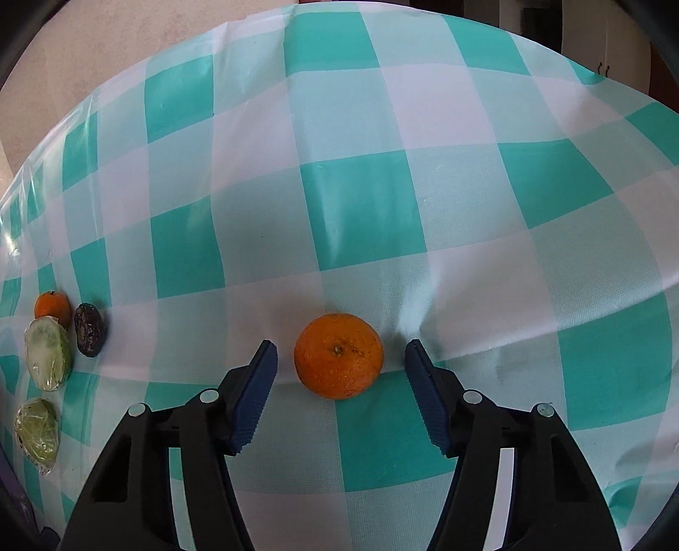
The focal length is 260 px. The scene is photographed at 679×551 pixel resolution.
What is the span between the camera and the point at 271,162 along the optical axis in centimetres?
12.5

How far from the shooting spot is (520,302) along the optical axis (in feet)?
0.31

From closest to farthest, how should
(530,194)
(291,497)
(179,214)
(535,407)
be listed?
(535,407) → (291,497) → (530,194) → (179,214)

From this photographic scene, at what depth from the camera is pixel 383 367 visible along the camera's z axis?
0.401 feet

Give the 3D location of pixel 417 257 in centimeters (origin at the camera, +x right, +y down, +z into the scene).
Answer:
(3.9, -1.2, 12.9)

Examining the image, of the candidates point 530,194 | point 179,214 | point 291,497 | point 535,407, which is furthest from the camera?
point 179,214

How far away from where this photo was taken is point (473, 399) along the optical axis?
0.236ft

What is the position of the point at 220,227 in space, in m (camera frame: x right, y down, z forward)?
(-0.070, -0.031, 0.137)

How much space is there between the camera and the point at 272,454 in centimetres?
9.8

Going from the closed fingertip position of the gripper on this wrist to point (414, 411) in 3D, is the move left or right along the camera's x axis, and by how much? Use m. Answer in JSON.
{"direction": "right", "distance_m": 0.033}

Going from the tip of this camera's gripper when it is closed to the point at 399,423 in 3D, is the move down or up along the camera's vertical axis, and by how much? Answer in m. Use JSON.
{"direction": "down", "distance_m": 0.028}

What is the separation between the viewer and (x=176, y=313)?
0.459 ft

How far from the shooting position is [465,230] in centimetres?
12.3

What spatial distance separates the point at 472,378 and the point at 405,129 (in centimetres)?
13.0

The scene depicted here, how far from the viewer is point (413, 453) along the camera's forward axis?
96mm

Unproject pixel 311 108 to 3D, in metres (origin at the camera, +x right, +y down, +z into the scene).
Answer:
(-0.016, -0.092, 0.117)

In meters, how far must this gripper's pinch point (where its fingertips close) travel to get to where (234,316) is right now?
0.06

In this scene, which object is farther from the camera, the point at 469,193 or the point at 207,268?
the point at 207,268

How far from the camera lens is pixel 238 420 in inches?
2.72

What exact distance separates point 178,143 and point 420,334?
189 mm

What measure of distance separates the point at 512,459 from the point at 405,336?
0.289 ft

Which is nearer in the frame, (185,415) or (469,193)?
(185,415)

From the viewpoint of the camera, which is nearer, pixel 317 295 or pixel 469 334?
pixel 469 334

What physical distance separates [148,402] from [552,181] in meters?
0.26

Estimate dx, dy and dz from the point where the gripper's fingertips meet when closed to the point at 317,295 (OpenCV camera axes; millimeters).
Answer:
(-13, -29, 5)

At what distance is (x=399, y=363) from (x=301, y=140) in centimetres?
12.4

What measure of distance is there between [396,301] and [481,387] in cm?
6.1
